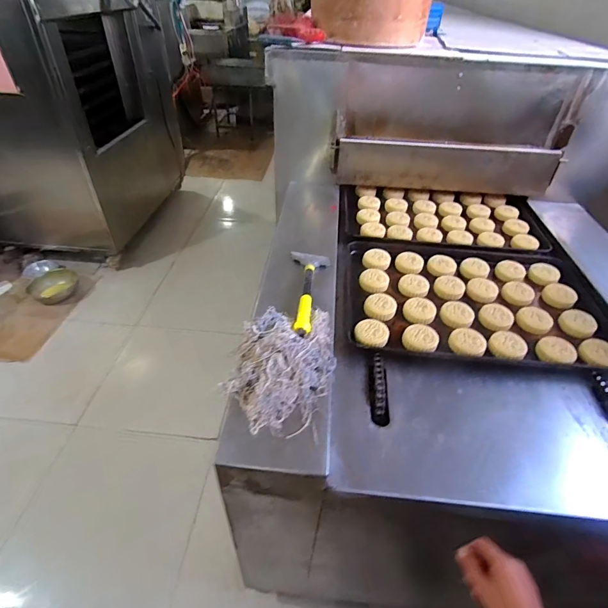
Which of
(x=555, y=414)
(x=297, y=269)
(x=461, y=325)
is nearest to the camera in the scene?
(x=555, y=414)

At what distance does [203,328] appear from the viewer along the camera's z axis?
211.5 cm

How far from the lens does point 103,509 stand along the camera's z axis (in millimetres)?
1301

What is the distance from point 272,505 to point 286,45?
1158 millimetres

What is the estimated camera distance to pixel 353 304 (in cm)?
90.2

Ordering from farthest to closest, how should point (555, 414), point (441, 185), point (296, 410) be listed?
point (441, 185)
point (555, 414)
point (296, 410)

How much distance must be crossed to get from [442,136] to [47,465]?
1.839m

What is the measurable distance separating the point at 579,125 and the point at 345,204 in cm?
73.2

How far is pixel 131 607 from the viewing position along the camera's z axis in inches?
45.66

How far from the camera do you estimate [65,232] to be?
2.260 meters

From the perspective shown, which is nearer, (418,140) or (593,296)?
(593,296)

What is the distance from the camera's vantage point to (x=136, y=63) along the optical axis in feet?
7.469

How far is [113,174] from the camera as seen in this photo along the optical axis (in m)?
2.158

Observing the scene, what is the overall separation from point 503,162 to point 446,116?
0.244 meters

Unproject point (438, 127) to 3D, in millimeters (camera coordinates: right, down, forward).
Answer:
(423, -556, 1173)

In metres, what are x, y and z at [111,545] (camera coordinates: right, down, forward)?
(-0.645, 0.811, 1.253)

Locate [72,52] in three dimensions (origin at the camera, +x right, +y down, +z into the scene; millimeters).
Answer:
(-1205, -1304, 1938)

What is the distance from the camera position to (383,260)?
100.3 cm

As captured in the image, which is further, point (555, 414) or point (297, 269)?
point (297, 269)

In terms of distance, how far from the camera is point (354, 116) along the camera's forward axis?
117.0cm

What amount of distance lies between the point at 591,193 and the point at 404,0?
0.835 metres

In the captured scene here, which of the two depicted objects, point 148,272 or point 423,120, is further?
point 148,272

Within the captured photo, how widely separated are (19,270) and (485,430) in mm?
2662
